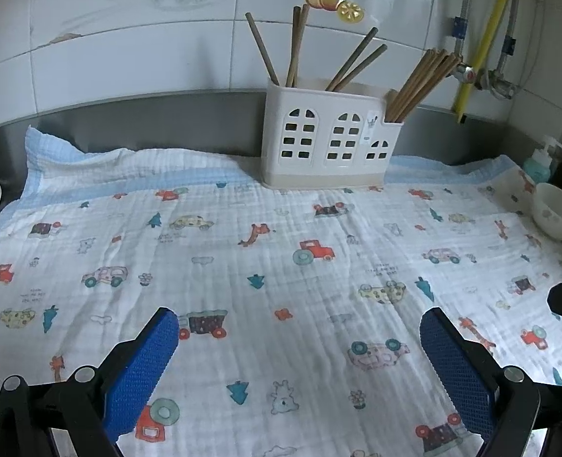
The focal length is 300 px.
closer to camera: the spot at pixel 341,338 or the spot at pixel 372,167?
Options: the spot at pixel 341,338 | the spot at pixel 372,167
the spot at pixel 341,338
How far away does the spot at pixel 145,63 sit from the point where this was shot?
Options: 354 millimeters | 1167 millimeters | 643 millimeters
354 millimeters
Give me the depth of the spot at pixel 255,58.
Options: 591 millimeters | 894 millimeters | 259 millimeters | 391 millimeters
391 millimeters
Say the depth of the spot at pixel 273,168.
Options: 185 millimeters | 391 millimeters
391 millimeters
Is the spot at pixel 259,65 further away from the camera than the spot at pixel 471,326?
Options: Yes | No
Yes
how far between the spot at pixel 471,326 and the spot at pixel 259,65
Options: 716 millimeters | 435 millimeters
435 millimeters
